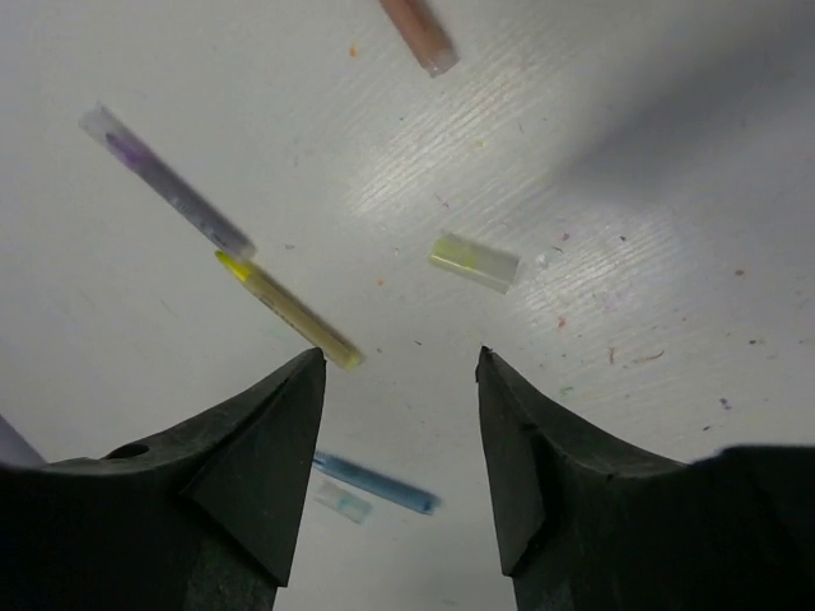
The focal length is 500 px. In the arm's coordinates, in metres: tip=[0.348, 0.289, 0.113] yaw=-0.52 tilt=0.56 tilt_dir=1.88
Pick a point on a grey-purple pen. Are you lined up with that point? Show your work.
Grey-purple pen: pixel (99, 124)
Spot straight below the gripper: (498, 246)
Offset right in the image ~ -0.237 m
Offset up in the image ~ 0.039 m
Image right, in the arm's axes = (cos(yaw), sin(yaw)) = (cos(-0.52), sin(-0.52)) = (0.868, -0.497)
Image up, in the arm's axes = (-sin(yaw), cos(yaw)) = (0.497, 0.868)
Move = offset right * image right + offset up * image up = -0.237 * (0.868, -0.497) + 0.039 * (0.497, 0.868) = (-0.186, 0.152) m
Goal = tip + move = (0.348, 0.289) + (-0.186, 0.152) = (0.162, 0.441) m
Distance to move = sqrt((-0.186)**2 + 0.152**2) = 0.240 m
Lined up (within 0.02 m)? 0.240 >= 0.02, so no
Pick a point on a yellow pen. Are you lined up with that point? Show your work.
Yellow pen: pixel (256, 280)
Spot straight below the gripper: (498, 246)
Offset right in the image ~ -0.139 m
Offset up in the image ~ -0.041 m
Image right, in the arm's axes = (cos(yaw), sin(yaw)) = (cos(-0.52), sin(-0.52)) = (0.868, -0.497)
Image up, in the arm's axes = (-sin(yaw), cos(yaw)) = (0.497, 0.868)
Move = offset right * image right + offset up * image up = -0.139 * (0.868, -0.497) + (-0.041) * (0.497, 0.868) = (-0.141, 0.033) m
Goal = tip + move = (0.348, 0.289) + (-0.141, 0.033) = (0.207, 0.322) m
Distance to move = sqrt((-0.141)**2 + 0.033**2) = 0.145 m
Lined up (within 0.02 m)? 0.145 >= 0.02, so no
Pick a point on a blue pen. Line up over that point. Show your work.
Blue pen: pixel (389, 489)
Spot straight below the gripper: (498, 246)
Offset right in the image ~ -0.060 m
Offset up in the image ~ -0.183 m
Image right, in the arm's axes = (cos(yaw), sin(yaw)) = (cos(-0.52), sin(-0.52)) = (0.868, -0.497)
Image up, in the arm's axes = (-sin(yaw), cos(yaw)) = (0.497, 0.868)
Move = offset right * image right + offset up * image up = -0.060 * (0.868, -0.497) + (-0.183) * (0.497, 0.868) = (-0.143, -0.129) m
Goal = tip + move = (0.348, 0.289) + (-0.143, -0.129) = (0.205, 0.160) m
Distance to move = sqrt((-0.143)**2 + (-0.129)**2) = 0.193 m
Lined up before the move (within 0.02 m)? 0.193 >= 0.02, so no
